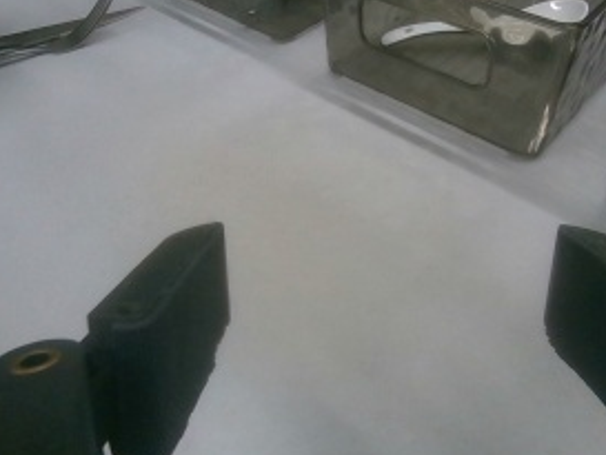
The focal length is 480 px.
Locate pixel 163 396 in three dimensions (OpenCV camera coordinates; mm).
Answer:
(-20, 24, 71)

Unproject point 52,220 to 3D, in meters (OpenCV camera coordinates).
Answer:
(-0.127, -0.004, 0.256)

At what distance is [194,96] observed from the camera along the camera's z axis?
0.32m

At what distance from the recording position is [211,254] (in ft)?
0.30

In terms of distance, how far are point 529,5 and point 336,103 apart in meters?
0.19

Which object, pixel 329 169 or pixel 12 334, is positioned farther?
pixel 329 169

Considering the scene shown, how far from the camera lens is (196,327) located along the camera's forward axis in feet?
0.27

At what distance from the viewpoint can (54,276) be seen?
0.23 m

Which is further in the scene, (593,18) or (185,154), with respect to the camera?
(185,154)

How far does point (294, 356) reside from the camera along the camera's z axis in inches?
7.59

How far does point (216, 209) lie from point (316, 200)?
0.166 ft

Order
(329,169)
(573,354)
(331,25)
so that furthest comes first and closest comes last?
(331,25) > (329,169) > (573,354)

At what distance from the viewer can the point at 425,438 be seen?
0.548ft

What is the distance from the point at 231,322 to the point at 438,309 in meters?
0.09

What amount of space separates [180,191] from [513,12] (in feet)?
0.60

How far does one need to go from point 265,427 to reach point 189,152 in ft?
0.54

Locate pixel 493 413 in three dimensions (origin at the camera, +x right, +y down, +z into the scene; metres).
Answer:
(0.069, 0.067, 0.169)

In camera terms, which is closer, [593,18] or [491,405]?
[491,405]

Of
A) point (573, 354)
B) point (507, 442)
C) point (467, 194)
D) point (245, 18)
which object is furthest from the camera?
point (245, 18)

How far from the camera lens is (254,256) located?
22.7cm

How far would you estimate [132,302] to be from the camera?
7.2 centimetres

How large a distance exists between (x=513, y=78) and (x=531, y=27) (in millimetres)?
27

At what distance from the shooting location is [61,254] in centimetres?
24.1
